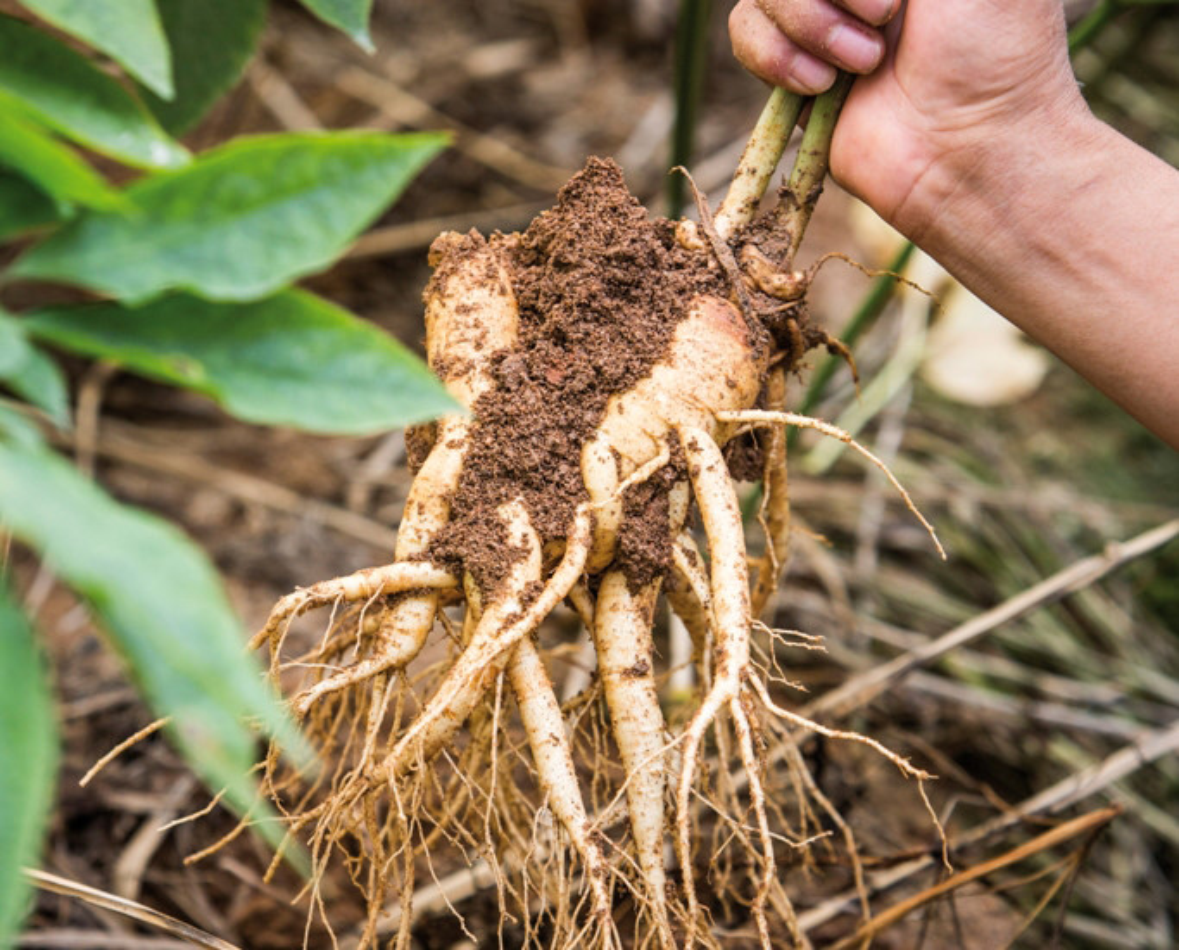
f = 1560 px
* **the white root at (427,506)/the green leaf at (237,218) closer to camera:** The green leaf.
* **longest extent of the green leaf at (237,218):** 0.09 metres.
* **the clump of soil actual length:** 0.13 metres.
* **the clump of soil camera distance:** 0.48 metres.
